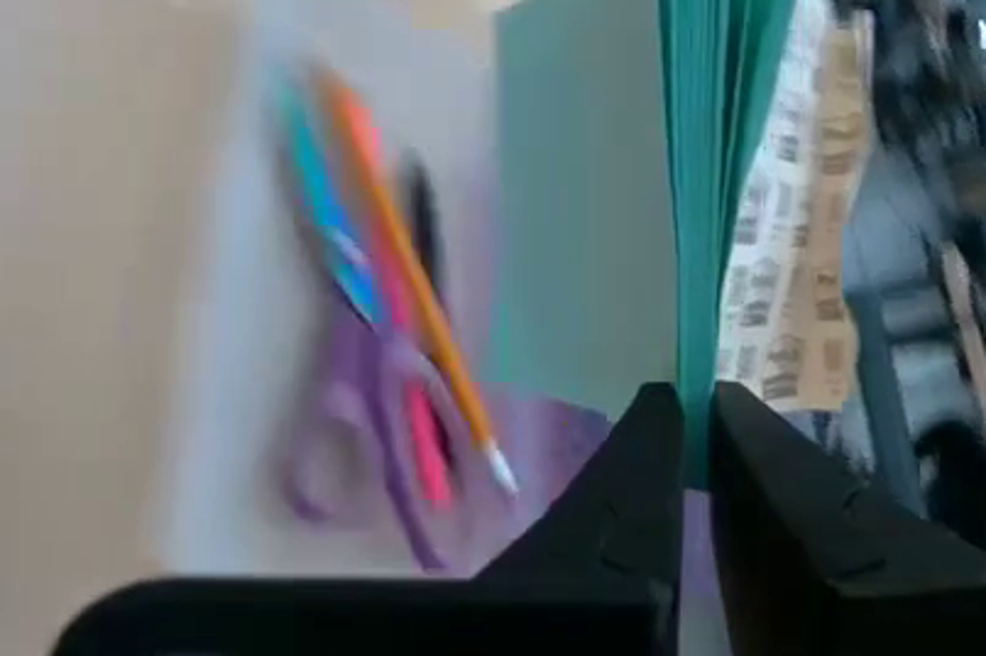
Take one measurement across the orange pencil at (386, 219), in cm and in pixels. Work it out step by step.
Physical span ≈ 15.8 cm
Edges: (326, 69), (478, 446)
Span in the image = √((478 − 326)² + (446 − 69)²) = 406 px
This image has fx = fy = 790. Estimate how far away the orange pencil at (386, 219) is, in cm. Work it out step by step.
Distance = focal length × physical span ÷ span in the image = 790 × 15.8 ÷ 406 = 30.7 cm
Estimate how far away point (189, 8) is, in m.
0.266
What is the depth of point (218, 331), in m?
0.240
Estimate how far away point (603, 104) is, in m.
0.120
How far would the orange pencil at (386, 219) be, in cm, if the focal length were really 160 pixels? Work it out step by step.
Distance = focal length × physical span ÷ span in the image = 160 × 15.8 ÷ 406 = 6.2 cm
